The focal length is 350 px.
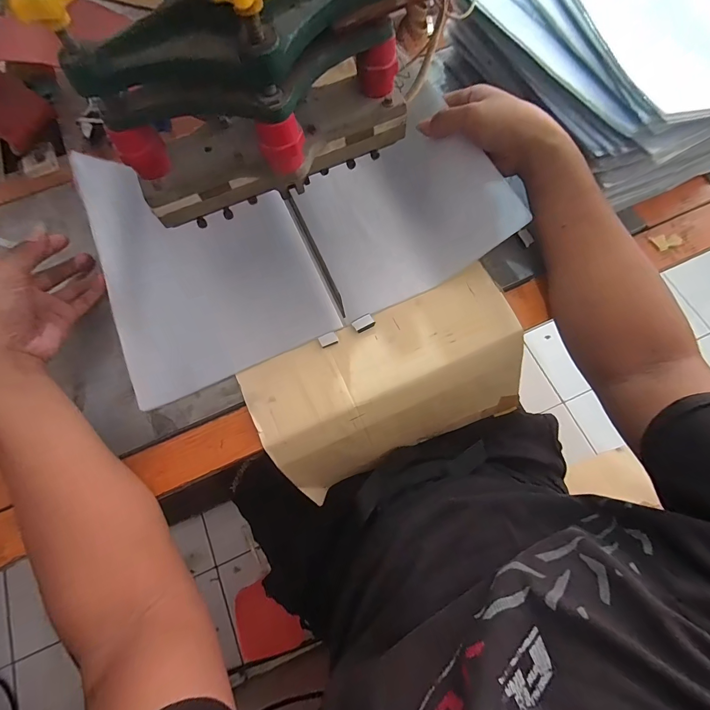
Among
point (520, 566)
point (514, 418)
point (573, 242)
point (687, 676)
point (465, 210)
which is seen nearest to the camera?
point (687, 676)

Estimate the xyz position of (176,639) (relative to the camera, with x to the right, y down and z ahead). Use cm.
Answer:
(-13.8, 22.0, 27.1)

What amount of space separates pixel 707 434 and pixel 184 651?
0.42 m

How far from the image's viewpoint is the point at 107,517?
29.9cm

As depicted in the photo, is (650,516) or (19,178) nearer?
(650,516)

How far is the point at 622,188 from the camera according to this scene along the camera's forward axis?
1.314 feet

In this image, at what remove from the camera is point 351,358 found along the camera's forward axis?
381 millimetres

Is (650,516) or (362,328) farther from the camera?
(362,328)

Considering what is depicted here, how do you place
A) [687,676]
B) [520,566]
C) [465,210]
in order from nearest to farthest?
[687,676] < [520,566] < [465,210]

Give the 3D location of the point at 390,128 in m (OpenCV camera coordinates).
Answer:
(0.036, -0.230, 0.355)

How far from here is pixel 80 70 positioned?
0.24 m

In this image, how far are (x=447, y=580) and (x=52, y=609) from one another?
0.32 m

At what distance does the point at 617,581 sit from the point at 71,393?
1.692 ft

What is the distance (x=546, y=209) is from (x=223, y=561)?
1259 millimetres

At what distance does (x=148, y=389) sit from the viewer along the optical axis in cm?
37.1

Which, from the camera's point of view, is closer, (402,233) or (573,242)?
(573,242)

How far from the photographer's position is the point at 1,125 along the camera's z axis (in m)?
0.45

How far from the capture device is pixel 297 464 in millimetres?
392

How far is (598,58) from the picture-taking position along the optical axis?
35.8 centimetres

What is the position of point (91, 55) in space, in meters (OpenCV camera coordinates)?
(-0.180, -0.204, 0.239)

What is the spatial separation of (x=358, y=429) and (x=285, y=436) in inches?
3.10

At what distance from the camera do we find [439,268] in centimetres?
40.7

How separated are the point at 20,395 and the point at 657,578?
1.596 feet
